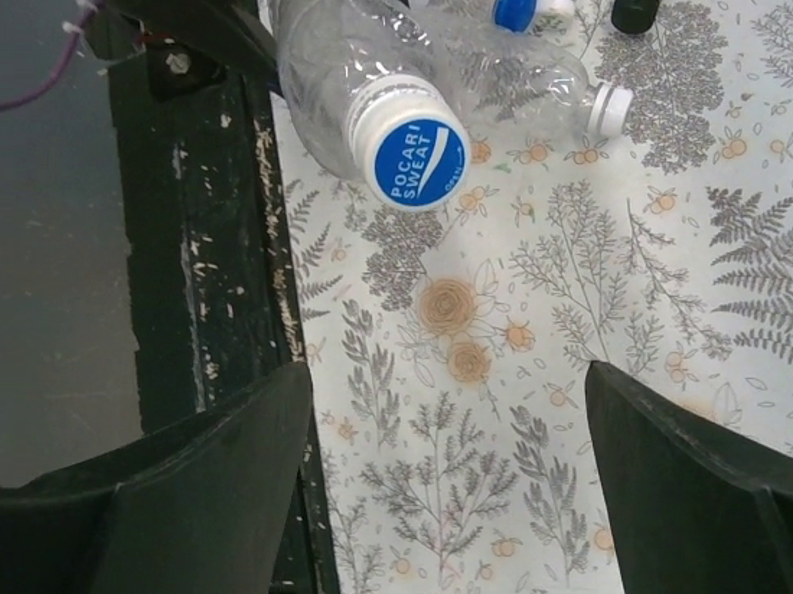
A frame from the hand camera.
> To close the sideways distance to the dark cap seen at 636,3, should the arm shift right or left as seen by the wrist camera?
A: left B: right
B: right
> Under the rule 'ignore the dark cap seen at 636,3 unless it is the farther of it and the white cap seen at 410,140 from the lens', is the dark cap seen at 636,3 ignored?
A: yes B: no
B: no
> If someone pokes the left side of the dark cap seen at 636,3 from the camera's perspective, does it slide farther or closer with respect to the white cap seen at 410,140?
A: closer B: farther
B: farther
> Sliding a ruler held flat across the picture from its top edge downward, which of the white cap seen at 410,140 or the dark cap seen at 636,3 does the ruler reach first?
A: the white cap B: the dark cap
B: the dark cap
